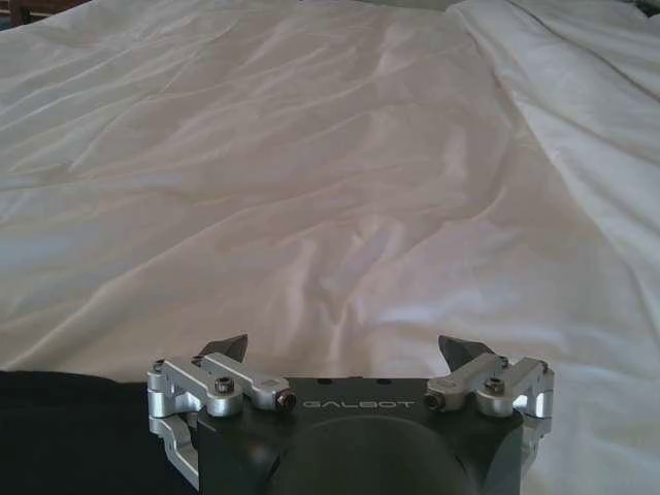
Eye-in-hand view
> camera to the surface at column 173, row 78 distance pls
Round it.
approximately 72cm
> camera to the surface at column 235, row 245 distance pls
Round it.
approximately 42cm
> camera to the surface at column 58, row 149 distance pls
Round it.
approximately 53cm
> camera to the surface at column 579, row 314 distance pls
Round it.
approximately 36cm
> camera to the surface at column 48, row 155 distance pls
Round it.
approximately 52cm
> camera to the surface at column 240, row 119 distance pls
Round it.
approximately 61cm
